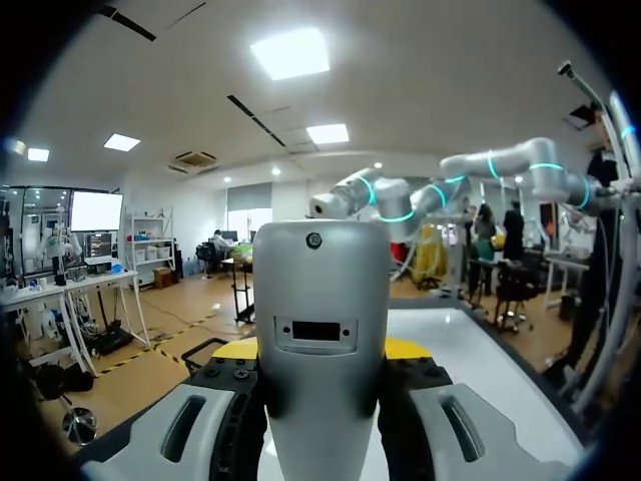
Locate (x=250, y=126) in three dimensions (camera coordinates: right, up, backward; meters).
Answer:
(-1.090, 1.775, -2.600)

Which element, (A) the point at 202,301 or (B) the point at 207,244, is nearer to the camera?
(A) the point at 202,301

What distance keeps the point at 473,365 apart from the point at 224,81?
2.609m

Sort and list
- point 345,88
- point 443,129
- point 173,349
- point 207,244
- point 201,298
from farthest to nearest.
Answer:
1. point 207,244
2. point 201,298
3. point 443,129
4. point 345,88
5. point 173,349

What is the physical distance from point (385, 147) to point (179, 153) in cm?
384.7

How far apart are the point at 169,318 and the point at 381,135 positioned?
414.3 cm

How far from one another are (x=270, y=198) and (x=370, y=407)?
548.0 centimetres

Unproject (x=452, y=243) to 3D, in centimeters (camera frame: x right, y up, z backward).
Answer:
(141.0, 5.7, -206.4)

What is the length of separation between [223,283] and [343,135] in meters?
3.650

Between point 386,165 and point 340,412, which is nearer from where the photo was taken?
point 340,412

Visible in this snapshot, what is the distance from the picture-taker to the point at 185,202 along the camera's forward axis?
4.359m

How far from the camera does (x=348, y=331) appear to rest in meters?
0.069

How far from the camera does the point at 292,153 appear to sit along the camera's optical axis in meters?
3.879

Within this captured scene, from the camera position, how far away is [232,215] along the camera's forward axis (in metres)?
5.361

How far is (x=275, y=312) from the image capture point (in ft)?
0.232

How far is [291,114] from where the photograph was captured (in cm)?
242.5

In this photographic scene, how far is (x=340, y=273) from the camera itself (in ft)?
0.225

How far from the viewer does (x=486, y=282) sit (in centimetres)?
289.7

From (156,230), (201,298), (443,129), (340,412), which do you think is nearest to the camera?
(340,412)

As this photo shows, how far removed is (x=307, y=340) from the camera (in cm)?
6.9

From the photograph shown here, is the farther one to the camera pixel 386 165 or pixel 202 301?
pixel 386 165

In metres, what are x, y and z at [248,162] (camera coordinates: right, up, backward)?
(-1.636, 1.823, -4.070)

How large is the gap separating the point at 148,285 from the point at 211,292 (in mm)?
1635
